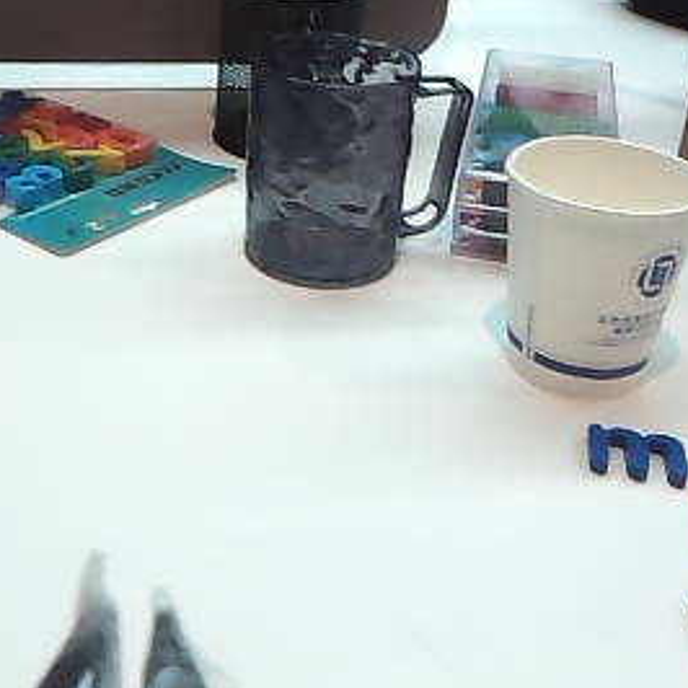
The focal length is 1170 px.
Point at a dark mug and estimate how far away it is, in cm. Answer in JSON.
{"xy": [332, 117], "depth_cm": 49.5}
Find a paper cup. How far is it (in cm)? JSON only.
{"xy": [606, 213], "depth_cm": 41.5}
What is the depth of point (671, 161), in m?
0.458
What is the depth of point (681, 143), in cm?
65.1
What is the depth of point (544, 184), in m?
0.468
